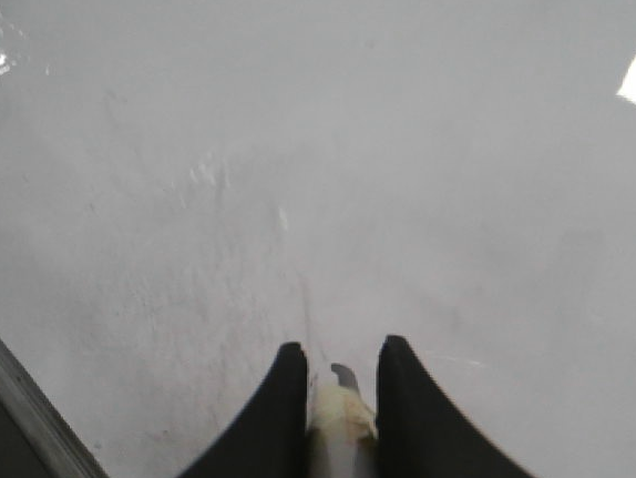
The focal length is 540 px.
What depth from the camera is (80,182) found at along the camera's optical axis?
1.039 feet

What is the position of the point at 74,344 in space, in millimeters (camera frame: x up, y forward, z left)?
(-56, 298, 130)

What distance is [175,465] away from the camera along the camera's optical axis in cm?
26.1

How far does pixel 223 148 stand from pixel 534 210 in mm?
155

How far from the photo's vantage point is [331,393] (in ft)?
0.355

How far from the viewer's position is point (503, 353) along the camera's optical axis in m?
0.212

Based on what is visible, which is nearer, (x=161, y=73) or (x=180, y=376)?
(x=180, y=376)

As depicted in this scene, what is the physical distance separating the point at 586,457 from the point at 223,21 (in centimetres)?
26.4

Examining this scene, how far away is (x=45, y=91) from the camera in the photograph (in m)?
0.342

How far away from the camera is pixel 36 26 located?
358 mm

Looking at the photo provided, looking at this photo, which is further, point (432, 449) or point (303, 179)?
point (303, 179)

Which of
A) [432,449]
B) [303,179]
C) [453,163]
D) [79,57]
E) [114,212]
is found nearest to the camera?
[432,449]

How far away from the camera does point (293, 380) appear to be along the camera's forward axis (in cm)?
9.5

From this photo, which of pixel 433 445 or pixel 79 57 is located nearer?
pixel 433 445

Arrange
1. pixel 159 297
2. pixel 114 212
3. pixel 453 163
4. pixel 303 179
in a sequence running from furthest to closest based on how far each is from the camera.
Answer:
pixel 114 212 > pixel 159 297 > pixel 303 179 > pixel 453 163

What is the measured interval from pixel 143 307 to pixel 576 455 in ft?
0.682

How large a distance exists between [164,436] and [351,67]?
0.651 feet

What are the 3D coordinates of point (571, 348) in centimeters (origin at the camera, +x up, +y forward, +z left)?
(-4.1, 20.2, -9.5)

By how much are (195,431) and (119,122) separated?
17.4 centimetres

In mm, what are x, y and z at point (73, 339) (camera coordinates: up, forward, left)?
(-54, 298, 131)

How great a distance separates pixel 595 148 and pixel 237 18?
190mm

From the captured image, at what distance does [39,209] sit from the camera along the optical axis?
0.326 m

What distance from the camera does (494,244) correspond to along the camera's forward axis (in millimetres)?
219
